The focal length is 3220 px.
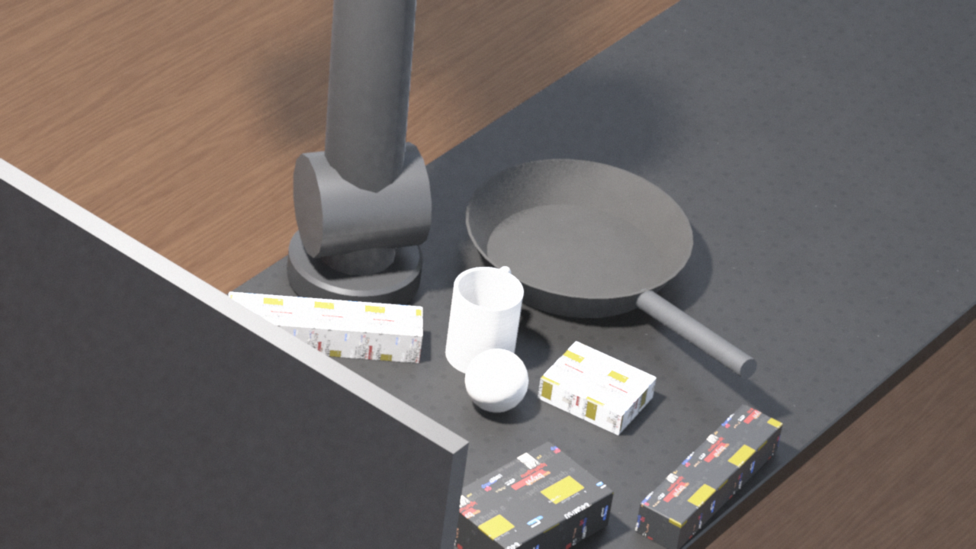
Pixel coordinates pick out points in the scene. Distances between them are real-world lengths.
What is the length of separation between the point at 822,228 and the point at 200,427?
99.2cm

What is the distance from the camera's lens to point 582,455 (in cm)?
314.7

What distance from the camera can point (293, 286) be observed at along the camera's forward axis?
3.29 m

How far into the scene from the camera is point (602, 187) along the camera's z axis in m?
3.46

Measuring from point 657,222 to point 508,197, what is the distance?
0.16 m

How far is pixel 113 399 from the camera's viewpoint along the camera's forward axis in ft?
9.13

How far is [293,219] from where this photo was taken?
189.03 inches

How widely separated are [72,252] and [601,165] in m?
0.88

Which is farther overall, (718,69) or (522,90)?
(522,90)

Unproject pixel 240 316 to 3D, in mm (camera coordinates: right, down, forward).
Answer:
(-203, 35, 2633)

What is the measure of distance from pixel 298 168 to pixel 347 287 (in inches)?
5.12

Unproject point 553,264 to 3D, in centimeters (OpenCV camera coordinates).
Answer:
(6.9, -1.1, 337.7)

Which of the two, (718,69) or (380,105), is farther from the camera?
(718,69)

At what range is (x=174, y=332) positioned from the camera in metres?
2.69

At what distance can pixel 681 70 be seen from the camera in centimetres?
369.8

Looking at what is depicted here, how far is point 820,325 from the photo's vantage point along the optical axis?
3350mm

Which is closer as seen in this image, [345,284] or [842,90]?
[345,284]
